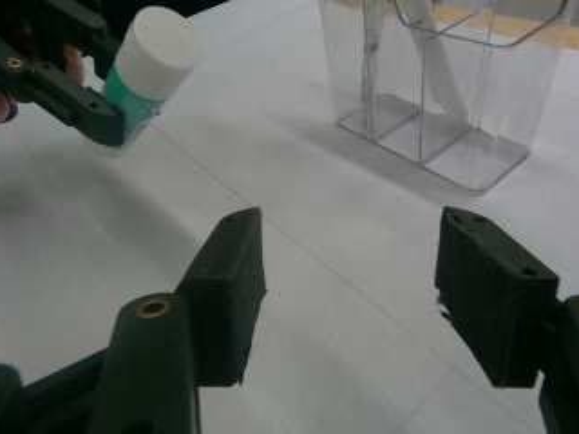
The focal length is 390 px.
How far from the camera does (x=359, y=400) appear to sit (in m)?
0.154

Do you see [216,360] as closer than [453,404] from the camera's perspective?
Yes

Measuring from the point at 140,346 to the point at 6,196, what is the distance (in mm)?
317

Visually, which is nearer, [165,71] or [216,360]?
[216,360]

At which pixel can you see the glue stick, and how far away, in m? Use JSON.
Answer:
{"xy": [145, 69], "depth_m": 0.151}

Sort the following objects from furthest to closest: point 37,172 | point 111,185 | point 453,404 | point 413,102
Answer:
point 37,172, point 111,185, point 413,102, point 453,404

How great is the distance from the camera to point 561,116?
25.6cm

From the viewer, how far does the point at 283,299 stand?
0.195 m

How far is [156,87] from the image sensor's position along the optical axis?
159 mm

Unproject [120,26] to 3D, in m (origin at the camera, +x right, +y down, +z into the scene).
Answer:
(-0.420, -0.477, 1.006)

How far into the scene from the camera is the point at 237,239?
0.281 ft

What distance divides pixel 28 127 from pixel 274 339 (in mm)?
347

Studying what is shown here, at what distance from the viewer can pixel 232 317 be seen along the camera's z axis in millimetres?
73

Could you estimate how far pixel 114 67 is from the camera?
6.45 inches

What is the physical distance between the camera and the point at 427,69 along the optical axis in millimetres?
196

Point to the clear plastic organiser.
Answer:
(449, 82)

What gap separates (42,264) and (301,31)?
0.356 metres

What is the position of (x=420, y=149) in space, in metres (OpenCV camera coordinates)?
(0.080, -0.041, 0.234)

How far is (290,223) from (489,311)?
0.163 m
